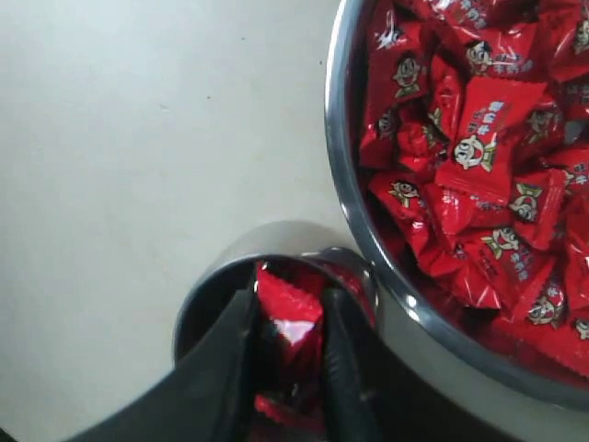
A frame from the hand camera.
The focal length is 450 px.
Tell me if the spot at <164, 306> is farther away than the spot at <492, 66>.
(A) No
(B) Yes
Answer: B
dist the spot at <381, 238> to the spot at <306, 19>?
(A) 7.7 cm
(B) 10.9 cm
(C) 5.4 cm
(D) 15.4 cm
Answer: B
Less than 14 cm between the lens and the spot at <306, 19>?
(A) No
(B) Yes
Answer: A
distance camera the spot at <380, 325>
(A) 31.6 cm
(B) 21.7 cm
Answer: B
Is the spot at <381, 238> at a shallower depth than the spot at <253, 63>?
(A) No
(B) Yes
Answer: B
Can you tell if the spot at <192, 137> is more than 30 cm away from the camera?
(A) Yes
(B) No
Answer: B
